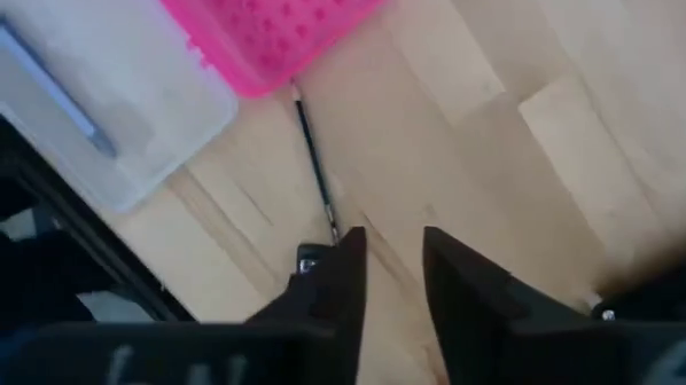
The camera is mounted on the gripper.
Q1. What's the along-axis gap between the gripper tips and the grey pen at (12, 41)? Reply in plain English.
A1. The fingertips would come level with the grey pen at (12, 41) after a forward move of 194 millimeters.

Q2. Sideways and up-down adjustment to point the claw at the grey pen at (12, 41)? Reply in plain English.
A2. Relative to where the gripper currently aims, the grey pen at (12, 41) lies 274 millimeters left and 56 millimeters up.

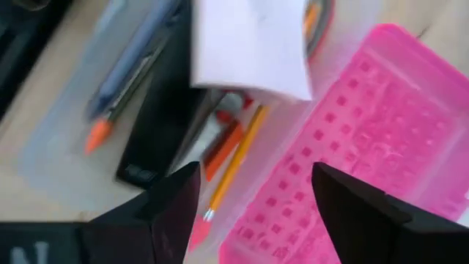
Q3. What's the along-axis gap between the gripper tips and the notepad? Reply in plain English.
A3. The fingertips would come level with the notepad after a forward move of 34 millimeters.

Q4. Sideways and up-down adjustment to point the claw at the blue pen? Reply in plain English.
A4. Relative to where the gripper currently aims, the blue pen lies 62 millimeters left and 74 millimeters up.

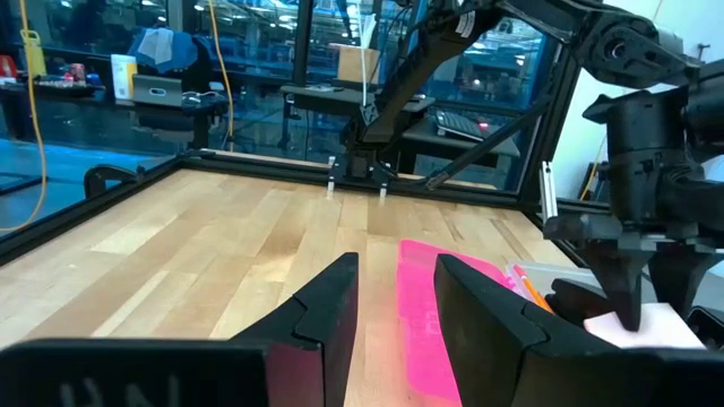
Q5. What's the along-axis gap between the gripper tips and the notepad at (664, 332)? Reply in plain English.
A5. The fingertips would come level with the notepad at (664, 332) after a forward move of 160 millimeters.

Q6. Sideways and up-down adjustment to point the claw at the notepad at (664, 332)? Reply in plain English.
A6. Relative to where the gripper currently aims, the notepad at (664, 332) lies 246 millimeters right and 152 millimeters down.

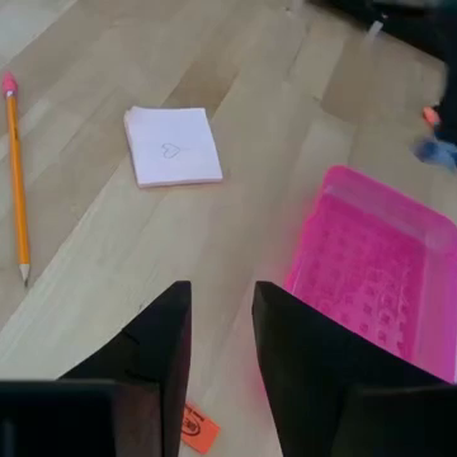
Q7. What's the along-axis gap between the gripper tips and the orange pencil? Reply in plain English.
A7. The fingertips would come level with the orange pencil after a forward move of 287 millimeters.

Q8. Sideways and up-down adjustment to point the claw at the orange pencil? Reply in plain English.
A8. Relative to where the gripper currently aims, the orange pencil lies 165 millimeters left and 56 millimeters up.

